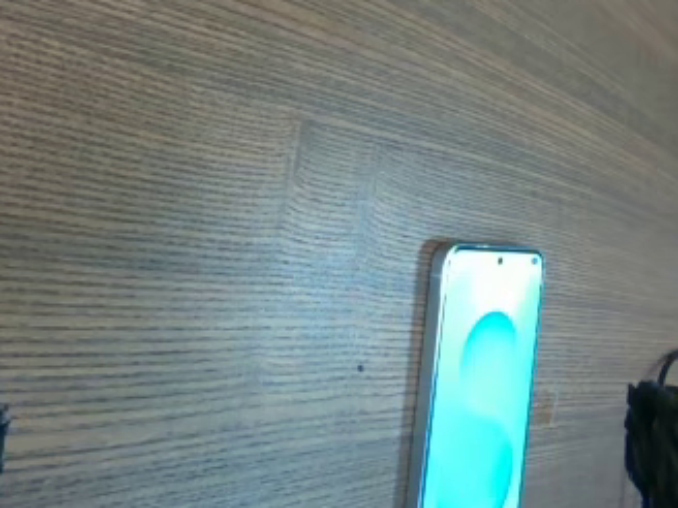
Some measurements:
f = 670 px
Q: State the lateral offset of the phone with respect to the gripper tips. I need it in centimeters.
A: 6.4 to the right
Q: Question for the scene: gripper goes 6.9 cm ahead in its facing direction — is the phone still beyond it? Write 1 for yes and 0 for no.
A: 1
